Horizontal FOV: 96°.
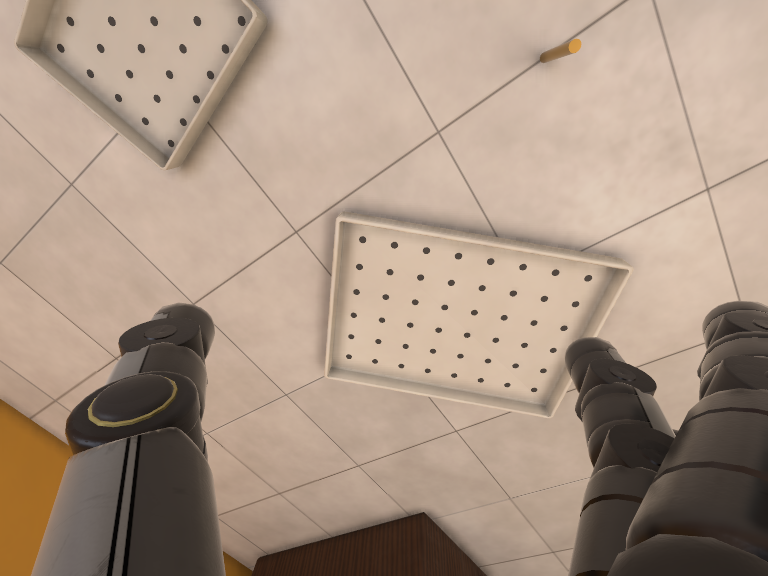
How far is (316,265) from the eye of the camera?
2.606ft

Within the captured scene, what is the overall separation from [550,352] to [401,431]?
1.595ft

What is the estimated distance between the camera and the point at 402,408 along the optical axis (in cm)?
98.3

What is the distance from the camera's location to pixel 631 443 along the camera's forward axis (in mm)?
94

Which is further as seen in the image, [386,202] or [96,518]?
[386,202]

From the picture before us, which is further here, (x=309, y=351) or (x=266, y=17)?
(x=309, y=351)

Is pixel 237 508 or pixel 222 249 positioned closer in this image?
pixel 222 249

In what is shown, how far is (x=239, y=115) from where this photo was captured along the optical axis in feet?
2.161

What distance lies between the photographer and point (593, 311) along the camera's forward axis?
0.769 meters

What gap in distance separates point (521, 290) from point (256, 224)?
23.87 inches

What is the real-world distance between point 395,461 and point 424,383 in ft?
1.166

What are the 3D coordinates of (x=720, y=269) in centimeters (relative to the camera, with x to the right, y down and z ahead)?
(68.9, -3.8, 70.3)

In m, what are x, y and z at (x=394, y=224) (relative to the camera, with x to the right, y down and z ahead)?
(0.021, -0.128, 0.693)

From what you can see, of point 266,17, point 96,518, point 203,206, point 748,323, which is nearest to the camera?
point 96,518

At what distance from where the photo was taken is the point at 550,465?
3.388ft

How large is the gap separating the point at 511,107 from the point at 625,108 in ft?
0.625

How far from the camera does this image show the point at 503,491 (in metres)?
1.114

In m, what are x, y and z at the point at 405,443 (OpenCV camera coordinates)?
(0.066, 0.476, 1.052)

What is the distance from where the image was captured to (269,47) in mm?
601

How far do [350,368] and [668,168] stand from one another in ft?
2.641

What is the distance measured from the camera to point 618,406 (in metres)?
0.110

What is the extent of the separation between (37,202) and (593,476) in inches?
44.52

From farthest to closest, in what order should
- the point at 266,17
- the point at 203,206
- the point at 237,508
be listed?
the point at 237,508
the point at 203,206
the point at 266,17
